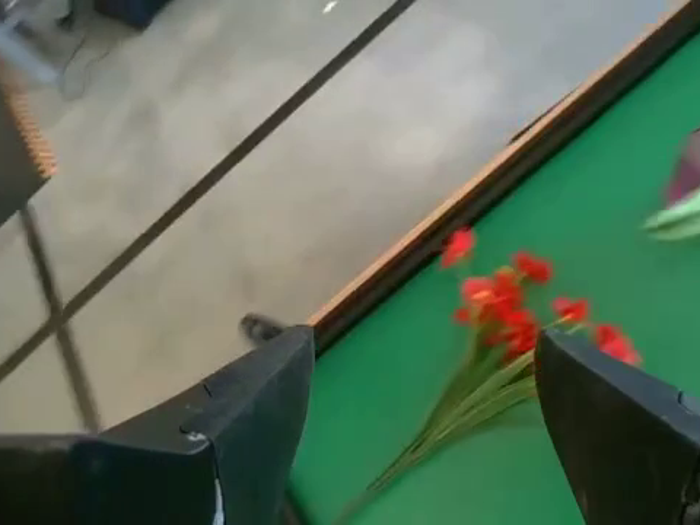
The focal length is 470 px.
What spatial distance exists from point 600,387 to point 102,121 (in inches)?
99.09

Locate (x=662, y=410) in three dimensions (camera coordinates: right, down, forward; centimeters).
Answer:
(4.5, 2.1, 6.4)

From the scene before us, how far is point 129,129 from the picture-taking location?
2.110 meters

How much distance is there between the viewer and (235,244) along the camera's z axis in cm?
163.0

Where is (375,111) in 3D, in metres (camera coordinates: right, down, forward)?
(0.088, -0.505, 1.586)

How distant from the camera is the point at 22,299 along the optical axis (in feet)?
6.518

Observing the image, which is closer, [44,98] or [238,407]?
[238,407]

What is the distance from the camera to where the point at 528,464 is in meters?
0.320

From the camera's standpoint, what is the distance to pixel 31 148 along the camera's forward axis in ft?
7.775

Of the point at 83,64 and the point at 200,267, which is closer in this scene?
the point at 200,267

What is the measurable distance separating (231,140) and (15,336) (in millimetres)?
1144

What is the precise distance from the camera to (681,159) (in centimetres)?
29.7

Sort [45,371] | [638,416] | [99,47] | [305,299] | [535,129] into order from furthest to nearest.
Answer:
[99,47] → [45,371] → [305,299] → [535,129] → [638,416]

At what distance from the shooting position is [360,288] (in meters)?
0.407

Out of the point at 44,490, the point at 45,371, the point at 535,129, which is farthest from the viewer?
the point at 45,371

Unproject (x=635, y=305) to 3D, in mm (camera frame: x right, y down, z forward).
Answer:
(208, 31, 329)

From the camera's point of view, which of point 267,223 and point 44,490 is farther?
point 267,223

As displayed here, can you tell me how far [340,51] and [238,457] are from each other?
188.0 cm

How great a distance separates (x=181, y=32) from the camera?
2216mm

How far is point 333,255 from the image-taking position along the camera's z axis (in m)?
1.458

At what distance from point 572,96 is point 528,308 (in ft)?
0.626

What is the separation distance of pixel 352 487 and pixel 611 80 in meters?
0.396

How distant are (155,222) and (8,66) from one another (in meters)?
1.777
